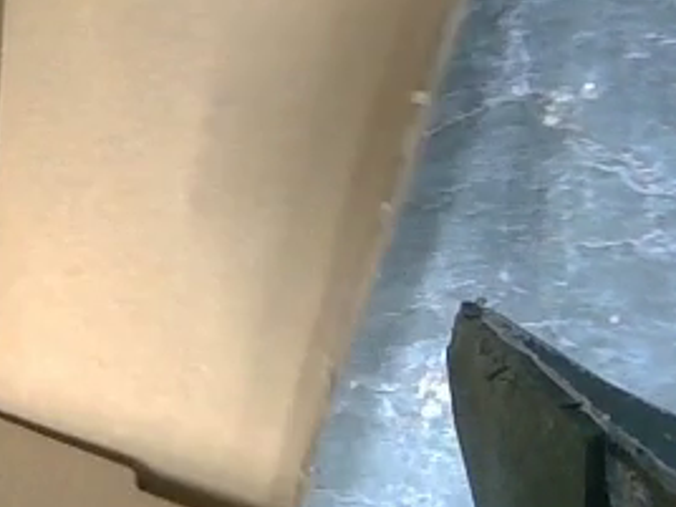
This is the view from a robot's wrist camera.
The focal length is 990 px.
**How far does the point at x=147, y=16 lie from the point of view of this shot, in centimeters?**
Approx. 20.4 cm

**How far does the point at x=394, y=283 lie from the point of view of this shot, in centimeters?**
Approx. 22.8 cm

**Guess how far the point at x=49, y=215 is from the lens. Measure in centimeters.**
Approx. 21.9 cm

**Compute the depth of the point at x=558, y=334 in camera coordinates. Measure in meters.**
Approx. 0.229 m

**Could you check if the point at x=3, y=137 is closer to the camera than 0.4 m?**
Yes

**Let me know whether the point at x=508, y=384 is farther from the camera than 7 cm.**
Yes

